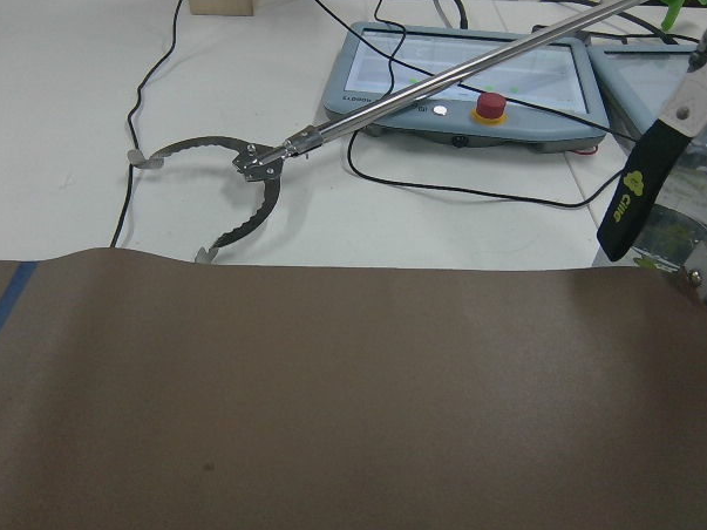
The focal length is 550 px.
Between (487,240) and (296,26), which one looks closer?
(487,240)

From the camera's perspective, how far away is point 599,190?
0.536 meters

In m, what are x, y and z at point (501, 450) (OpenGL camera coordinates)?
(0.064, -0.081, -0.238)

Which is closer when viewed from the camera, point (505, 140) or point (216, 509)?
point (216, 509)

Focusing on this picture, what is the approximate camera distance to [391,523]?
0.215m

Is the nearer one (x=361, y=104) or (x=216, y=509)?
(x=216, y=509)

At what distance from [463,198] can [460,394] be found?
0.993 feet

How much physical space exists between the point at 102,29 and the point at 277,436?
0.732 meters

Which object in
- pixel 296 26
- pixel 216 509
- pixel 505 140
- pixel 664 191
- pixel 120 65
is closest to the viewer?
pixel 216 509

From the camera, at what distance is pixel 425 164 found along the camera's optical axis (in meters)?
0.562

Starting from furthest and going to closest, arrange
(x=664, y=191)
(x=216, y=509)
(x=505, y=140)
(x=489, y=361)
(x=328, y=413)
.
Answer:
(x=505, y=140) → (x=664, y=191) → (x=489, y=361) → (x=328, y=413) → (x=216, y=509)

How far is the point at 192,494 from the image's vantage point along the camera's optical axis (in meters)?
0.220

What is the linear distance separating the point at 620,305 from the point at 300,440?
0.186 metres

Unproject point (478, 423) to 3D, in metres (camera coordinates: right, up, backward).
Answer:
(0.056, -0.072, -0.246)

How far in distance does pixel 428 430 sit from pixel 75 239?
36.9 cm

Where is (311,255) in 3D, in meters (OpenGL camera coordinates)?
(-0.036, 0.009, -0.467)

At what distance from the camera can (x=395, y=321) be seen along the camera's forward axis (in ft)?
0.935

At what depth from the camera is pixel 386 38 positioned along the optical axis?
690 millimetres

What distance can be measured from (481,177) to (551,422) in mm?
343

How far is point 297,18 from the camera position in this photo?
0.804m

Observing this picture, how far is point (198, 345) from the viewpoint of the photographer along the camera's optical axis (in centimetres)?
27.1

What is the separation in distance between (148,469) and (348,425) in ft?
0.283

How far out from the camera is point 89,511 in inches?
8.42
